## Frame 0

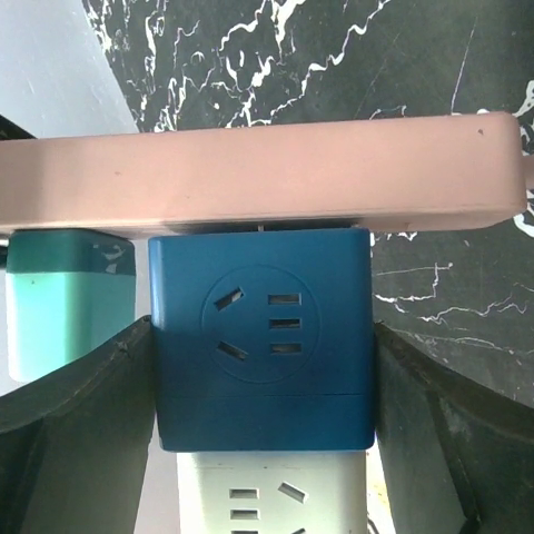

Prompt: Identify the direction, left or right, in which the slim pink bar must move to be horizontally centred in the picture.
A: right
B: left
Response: B

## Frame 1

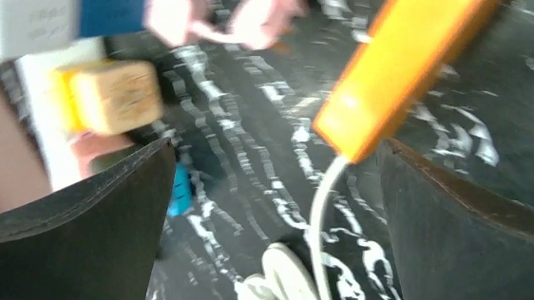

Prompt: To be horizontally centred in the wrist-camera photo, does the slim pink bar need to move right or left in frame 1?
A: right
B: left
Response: A

